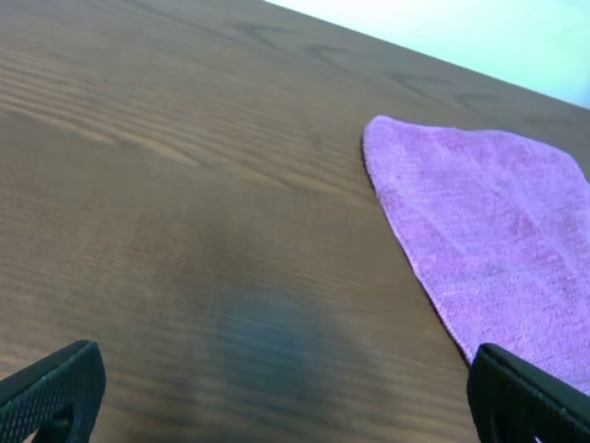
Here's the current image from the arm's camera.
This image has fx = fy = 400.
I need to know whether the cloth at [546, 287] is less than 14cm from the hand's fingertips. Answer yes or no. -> No.
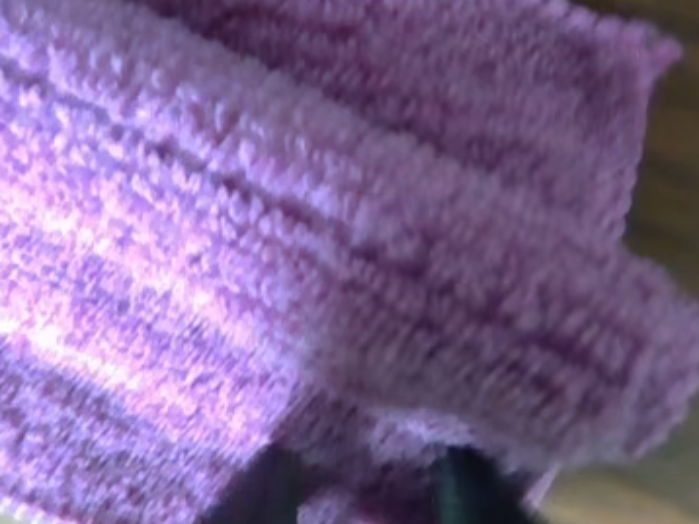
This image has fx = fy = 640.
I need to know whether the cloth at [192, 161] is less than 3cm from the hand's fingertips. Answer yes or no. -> No.
